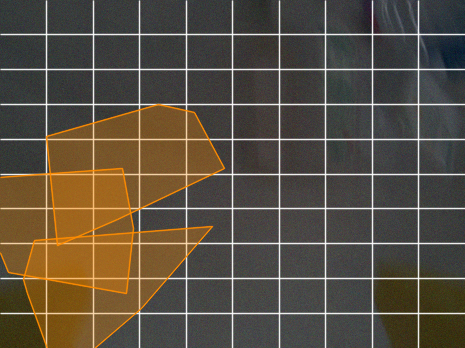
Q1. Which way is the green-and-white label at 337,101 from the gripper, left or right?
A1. To line up with the green-and-white label at 337,101, the gripper must shift right.

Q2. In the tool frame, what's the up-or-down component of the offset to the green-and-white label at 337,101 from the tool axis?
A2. The vertical component of the green-and-white label at 337,101's offset from the gripper axis, in the wrist image, is 4.0 cm up.

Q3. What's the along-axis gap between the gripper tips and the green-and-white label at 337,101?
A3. The green-and-white label at 337,101 lies ahead of the gripper tips, along the gripper axis, by 9.1 cm.

